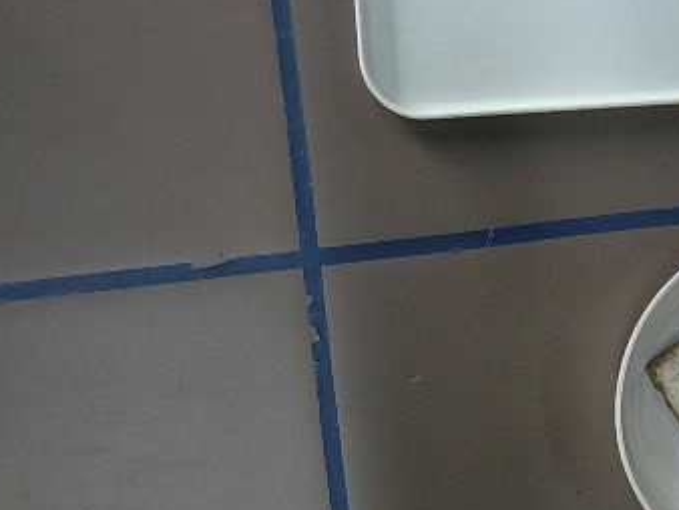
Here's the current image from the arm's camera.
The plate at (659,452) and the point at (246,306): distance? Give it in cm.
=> 24.8cm
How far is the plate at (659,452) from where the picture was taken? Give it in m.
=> 0.510m
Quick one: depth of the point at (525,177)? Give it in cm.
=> 51.9cm
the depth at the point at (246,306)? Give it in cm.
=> 52.1cm
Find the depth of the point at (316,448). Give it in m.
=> 0.522m
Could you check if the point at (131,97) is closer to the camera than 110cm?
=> yep
